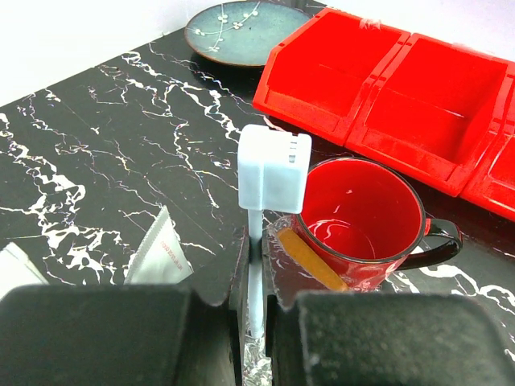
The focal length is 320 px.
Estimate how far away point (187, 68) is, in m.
0.471
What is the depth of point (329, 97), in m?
0.431
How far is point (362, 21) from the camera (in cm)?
40.3
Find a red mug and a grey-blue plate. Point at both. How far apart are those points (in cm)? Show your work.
Red mug: pixel (364, 221), depth ≈ 27.6 cm
Grey-blue plate: pixel (236, 34), depth ≈ 52.1 cm
Gap in the image plane ≈ 32.0 cm
Depth gap = 52.1 - 27.6 = 24.5 cm
Total distance = √(gap in the image plane² + depth gap²) = √(32.0² + 24.5²) = 40.3 cm
